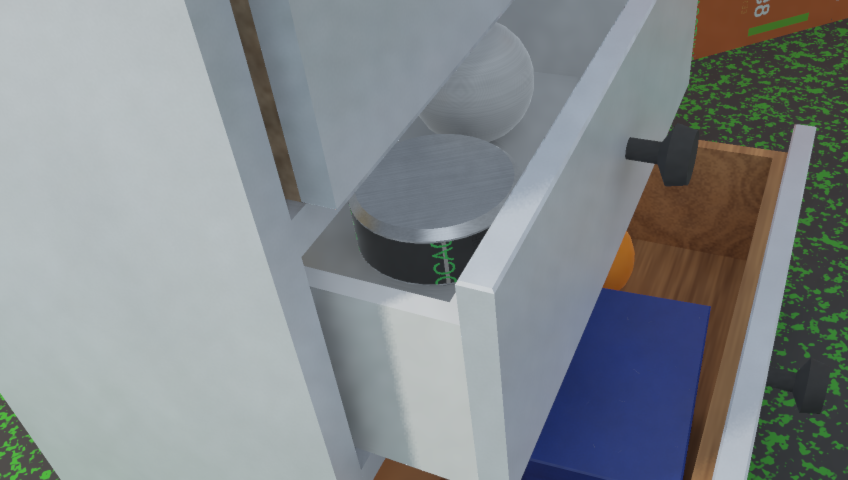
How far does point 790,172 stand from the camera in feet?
1.47

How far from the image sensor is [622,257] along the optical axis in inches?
19.82

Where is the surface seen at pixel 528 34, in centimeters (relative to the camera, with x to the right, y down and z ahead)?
(6.6, -13.0, 51.2)

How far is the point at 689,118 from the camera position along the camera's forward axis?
2.352 feet

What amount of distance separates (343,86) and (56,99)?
7.8 cm

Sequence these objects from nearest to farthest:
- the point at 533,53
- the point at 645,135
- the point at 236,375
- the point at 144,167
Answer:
1. the point at 144,167
2. the point at 236,375
3. the point at 645,135
4. the point at 533,53

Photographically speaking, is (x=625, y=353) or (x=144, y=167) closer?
(x=144, y=167)

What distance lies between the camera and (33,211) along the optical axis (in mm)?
265

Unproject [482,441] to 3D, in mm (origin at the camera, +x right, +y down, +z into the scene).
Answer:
(20, 68, 275)

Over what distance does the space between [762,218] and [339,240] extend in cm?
23.5

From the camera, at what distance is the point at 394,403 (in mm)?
288

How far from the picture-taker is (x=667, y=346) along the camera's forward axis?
0.39 meters

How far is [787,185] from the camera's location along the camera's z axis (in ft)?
1.44

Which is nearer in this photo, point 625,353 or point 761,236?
point 625,353

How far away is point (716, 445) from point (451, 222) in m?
0.15

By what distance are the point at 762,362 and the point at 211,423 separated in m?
0.23

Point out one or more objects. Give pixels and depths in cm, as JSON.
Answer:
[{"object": "can", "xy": [431, 206], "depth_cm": 37.2}]

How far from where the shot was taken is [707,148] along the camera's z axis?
0.51m
